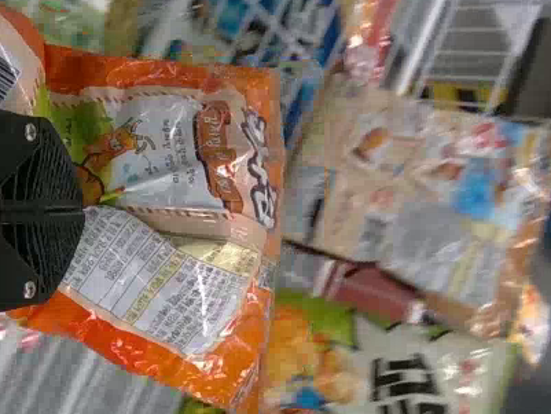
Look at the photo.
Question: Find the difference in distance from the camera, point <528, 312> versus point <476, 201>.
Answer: 946 mm

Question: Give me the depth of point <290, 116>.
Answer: 489 mm

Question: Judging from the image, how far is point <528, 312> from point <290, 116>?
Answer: 1102 mm

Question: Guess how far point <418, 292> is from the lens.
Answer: 417 mm

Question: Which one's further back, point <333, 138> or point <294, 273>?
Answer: point <294, 273>

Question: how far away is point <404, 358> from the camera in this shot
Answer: 398 mm

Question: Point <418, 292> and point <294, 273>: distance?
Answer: 119 mm

